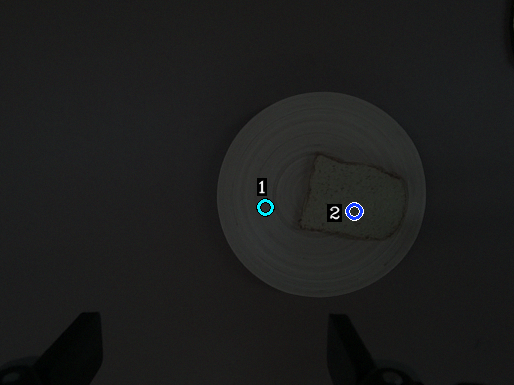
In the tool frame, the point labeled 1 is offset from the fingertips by 5.1 cm right, 0.1 cm up and 42.4 cm forward.
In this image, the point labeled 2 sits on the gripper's right.
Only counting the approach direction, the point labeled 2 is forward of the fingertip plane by 40.0 cm.
